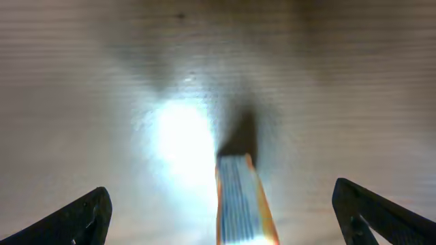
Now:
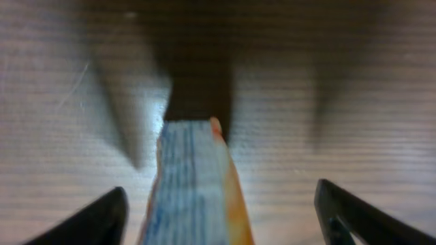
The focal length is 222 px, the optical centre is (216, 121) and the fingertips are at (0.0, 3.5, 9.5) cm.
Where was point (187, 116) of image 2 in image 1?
[230, 150]
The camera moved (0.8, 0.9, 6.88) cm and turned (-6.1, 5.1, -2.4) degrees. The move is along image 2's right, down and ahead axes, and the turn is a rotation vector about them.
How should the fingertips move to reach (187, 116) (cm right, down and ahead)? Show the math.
In image 1: (230, 150)
Lens distortion: small
Corrected for the turn = (230, 150) rotated by (6.1, -5.1, 2.4) degrees = (209, 126)
Disparity in x = 209 - 187 = 22 px
Pixels from centre = 209 - 216 = -7 px
Depth = (focal length × move right - pixels from centre × move ahead) / disparity = (222 × 0.8 - (-7) × 6.88) / 22 = (177.6 - (-48.16)) / 22 = 225.76 / 22 = 10.3 cm
Right of the camera = (x - centre x) × depth / focal length = (187 - 216) × 10.3 / 222 = -1.3 cm
Down from the camera = (y - centre y) × depth / focal length = (116 - 121) × 10.3 / 222 = -0.2 cm
Offset = (right, down, depth) - fingertips = (-1.3, -0.2, 10.3) - (0.0, 3.5, 9.5) = (-1.3, -3.7, 0.8) cm
Would closing now pinch that exact spot? no
